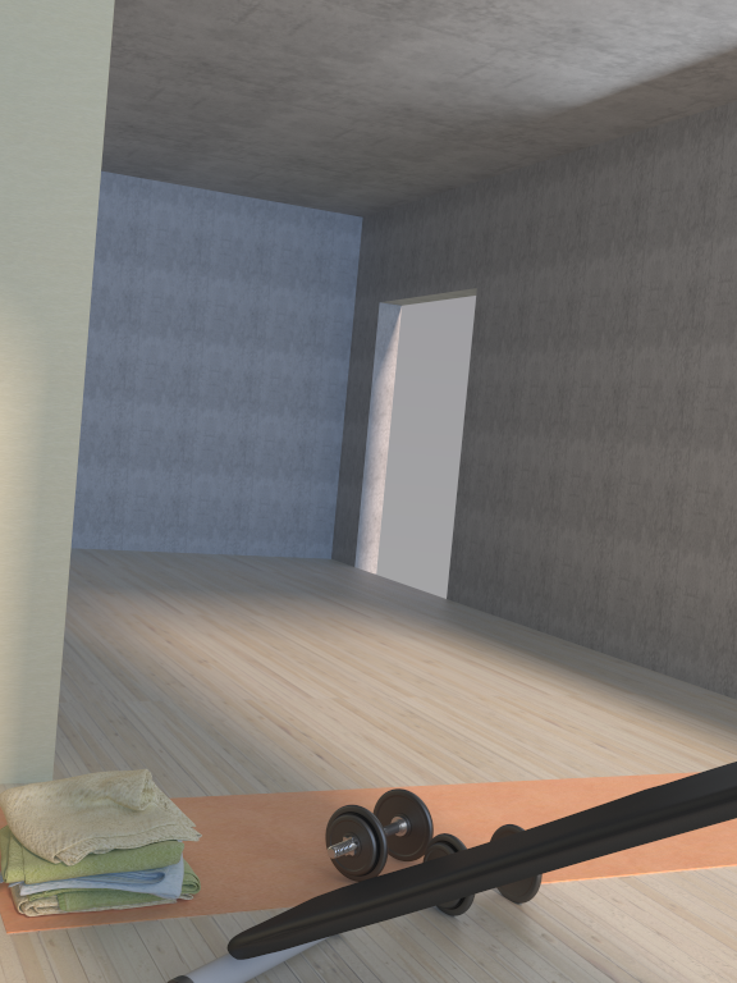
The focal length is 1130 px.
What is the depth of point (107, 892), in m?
2.492
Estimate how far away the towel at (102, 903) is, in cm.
253.4
